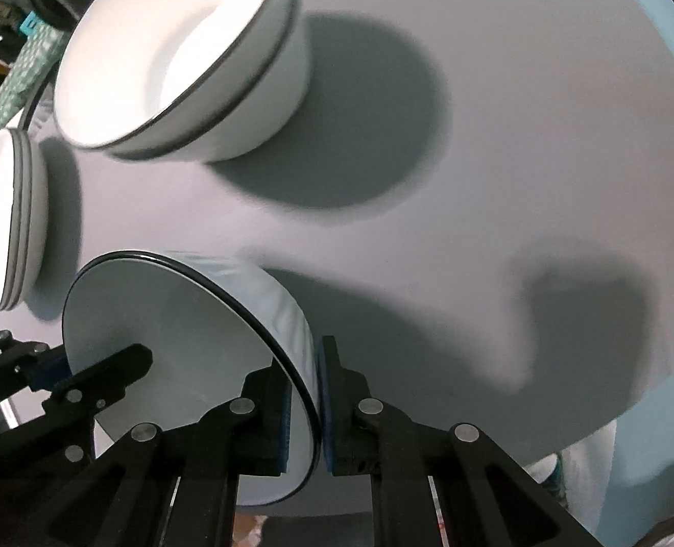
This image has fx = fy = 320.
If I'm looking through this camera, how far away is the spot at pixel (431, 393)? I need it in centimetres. Around 14.3 centimetres
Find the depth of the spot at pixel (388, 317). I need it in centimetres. Around 14.5 centimetres
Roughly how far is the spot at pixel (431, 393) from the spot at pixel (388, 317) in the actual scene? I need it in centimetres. Around 4.5 centimetres
